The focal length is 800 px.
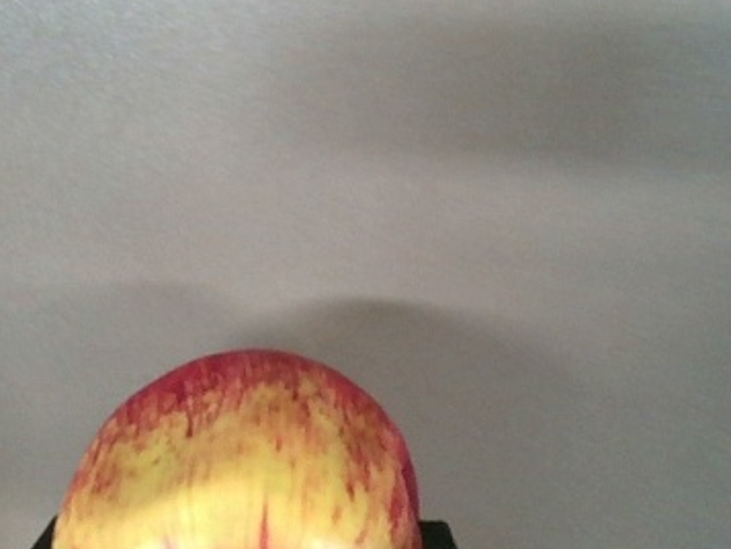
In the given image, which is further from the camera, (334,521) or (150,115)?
(150,115)

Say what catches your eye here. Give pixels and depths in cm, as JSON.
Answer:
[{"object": "apple", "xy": [236, 547], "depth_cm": 11.7}]

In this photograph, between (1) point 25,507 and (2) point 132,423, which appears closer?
(2) point 132,423

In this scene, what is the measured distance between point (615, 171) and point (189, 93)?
0.10 meters

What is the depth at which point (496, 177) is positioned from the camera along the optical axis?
0.623ft

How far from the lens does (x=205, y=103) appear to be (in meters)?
0.19

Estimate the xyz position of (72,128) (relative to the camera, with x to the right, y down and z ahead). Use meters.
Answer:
(-0.072, -0.036, 0.189)

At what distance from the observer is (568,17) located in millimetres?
179

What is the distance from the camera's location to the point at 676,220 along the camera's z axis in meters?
0.19

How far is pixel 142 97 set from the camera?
0.19 meters

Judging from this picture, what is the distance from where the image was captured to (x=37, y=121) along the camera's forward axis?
189mm

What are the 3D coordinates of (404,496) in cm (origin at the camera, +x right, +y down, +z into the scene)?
(0.6, 3.7, 13.4)

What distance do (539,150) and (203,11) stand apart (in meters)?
0.08

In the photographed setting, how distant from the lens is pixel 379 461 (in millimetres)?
133

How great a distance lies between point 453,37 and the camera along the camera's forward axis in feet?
0.59

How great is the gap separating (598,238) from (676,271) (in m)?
0.02
